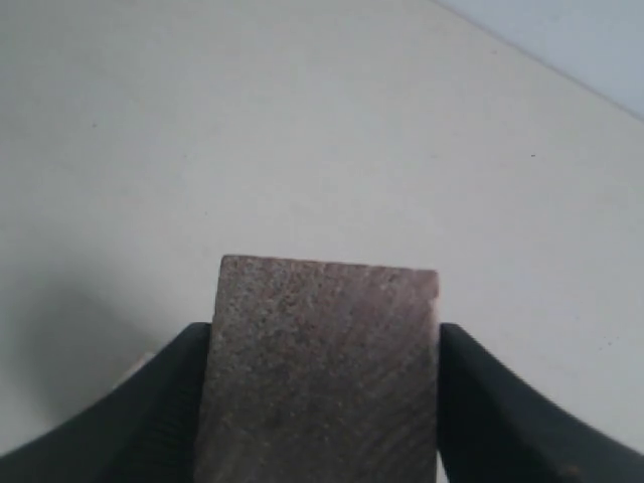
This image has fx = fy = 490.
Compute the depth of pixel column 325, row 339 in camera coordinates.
About 0.102 meters.

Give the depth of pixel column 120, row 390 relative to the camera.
About 0.085 meters.

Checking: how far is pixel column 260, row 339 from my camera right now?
About 0.102 meters.

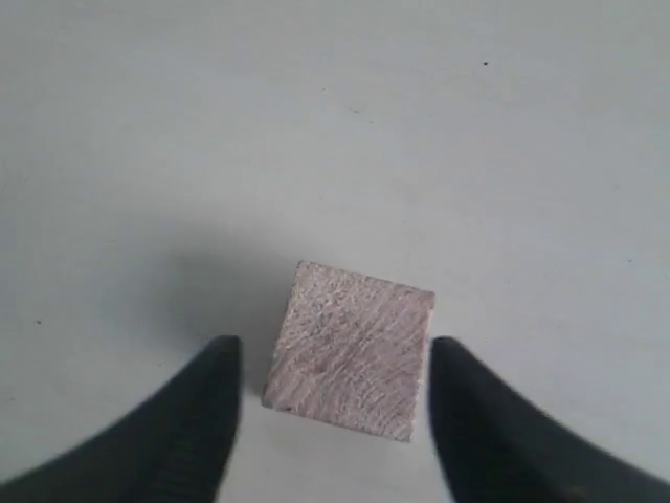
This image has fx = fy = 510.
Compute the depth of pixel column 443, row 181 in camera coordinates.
About 0.240 meters.

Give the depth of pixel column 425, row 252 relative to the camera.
About 0.229 meters.

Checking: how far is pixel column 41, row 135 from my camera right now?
About 0.241 meters.

